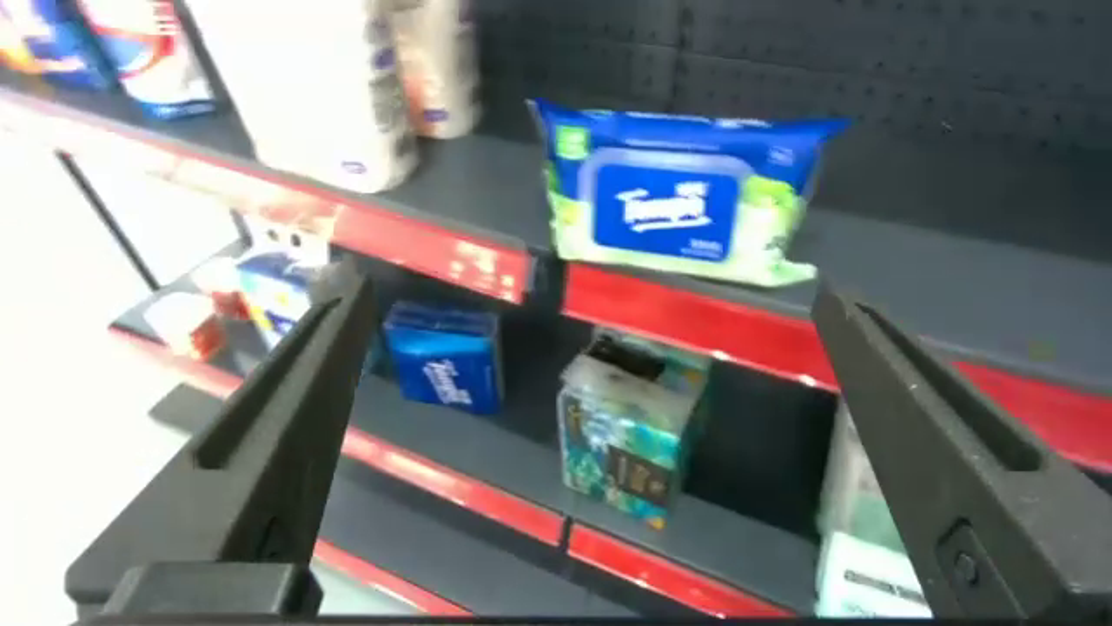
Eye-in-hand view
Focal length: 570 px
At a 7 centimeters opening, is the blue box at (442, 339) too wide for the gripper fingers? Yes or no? yes
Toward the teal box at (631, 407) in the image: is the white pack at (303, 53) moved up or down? down
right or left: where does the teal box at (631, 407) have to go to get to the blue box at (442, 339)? left
